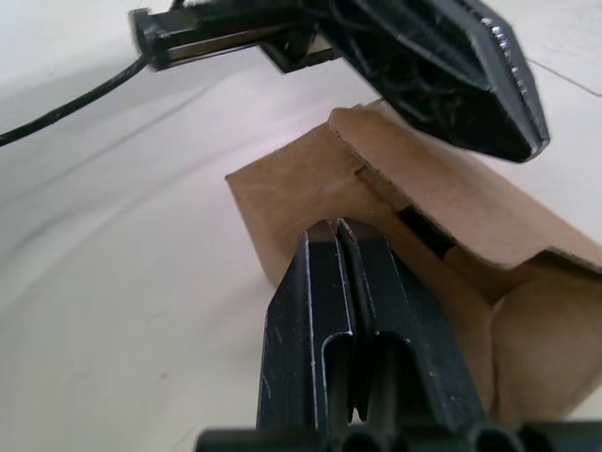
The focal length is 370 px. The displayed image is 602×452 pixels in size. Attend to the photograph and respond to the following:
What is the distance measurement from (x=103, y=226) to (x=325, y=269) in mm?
169

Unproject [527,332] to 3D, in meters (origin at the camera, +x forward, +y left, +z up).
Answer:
(0.080, -0.050, -0.025)

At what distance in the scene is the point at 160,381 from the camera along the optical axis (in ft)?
0.478

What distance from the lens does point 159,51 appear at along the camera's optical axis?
10.2 centimetres

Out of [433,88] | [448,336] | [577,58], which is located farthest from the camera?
[577,58]

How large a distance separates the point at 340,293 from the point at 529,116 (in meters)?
0.057

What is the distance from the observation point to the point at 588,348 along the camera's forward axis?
75 millimetres

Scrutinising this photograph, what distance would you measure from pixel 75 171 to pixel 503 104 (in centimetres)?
23.3

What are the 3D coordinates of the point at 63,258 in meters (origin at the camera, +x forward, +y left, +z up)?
(0.188, 0.122, -0.019)

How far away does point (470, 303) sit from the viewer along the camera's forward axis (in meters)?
0.087

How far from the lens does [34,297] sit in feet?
0.581

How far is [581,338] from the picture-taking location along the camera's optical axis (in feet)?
0.250

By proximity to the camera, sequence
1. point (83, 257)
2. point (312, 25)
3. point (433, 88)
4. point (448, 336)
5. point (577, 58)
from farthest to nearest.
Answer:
point (577, 58)
point (83, 257)
point (312, 25)
point (433, 88)
point (448, 336)

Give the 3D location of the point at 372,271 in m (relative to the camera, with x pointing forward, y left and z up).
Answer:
(0.072, -0.014, -0.010)

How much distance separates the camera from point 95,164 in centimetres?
22.6

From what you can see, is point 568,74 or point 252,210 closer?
point 252,210

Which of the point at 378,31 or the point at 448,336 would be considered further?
the point at 378,31

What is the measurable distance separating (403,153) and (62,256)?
0.179 m

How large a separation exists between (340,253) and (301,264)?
0.010 metres

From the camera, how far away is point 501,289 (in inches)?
3.47

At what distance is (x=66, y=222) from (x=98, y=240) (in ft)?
0.088

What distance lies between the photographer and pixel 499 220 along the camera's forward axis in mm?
85

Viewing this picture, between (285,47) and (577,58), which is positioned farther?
(577,58)
